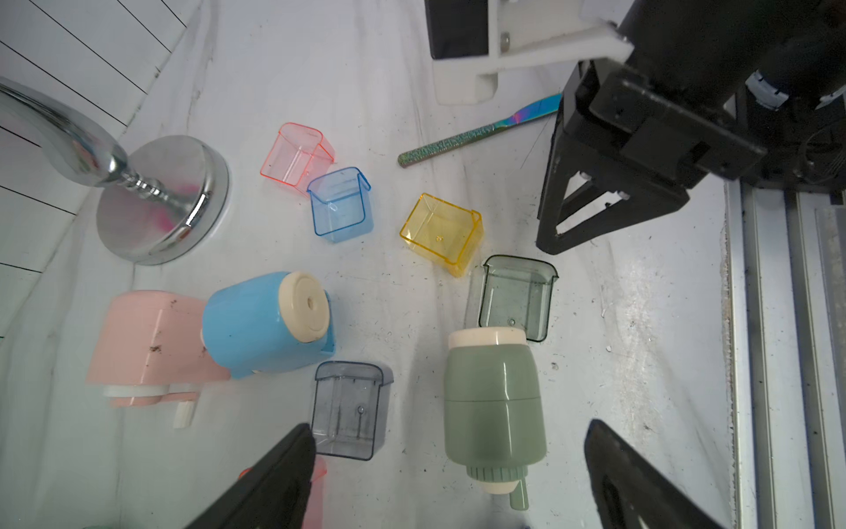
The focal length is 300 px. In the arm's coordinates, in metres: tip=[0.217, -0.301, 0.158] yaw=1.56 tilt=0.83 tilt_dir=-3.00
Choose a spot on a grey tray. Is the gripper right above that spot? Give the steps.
Grey tray: pixel (350, 407)
Where the gripper would land: (459, 413)
Error right in the picture: about -0.097 m
Error up in the picture: about -0.003 m
Picture right, in the arm's axes = (cos(yaw), sin(yaw)) = (cos(1.56), sin(1.56)) = (0.011, 1.000)
Picture up, in the arm's axes = (-sin(yaw), cos(yaw)) = (-1.000, 0.011)
Move = error right * picture right + error up * picture up = -0.097 * (0.011, 1.000) + (-0.003) * (-1.000, 0.011) = (0.002, -0.097) m
Target = tip + move = (0.217, -0.301) + (0.002, -0.097) = (0.219, -0.398) m
Distance to move = sqrt(0.002^2 + (-0.097)^2) = 0.097 m
Lined up (within 0.02 m)? 0.097 >= 0.02, so no
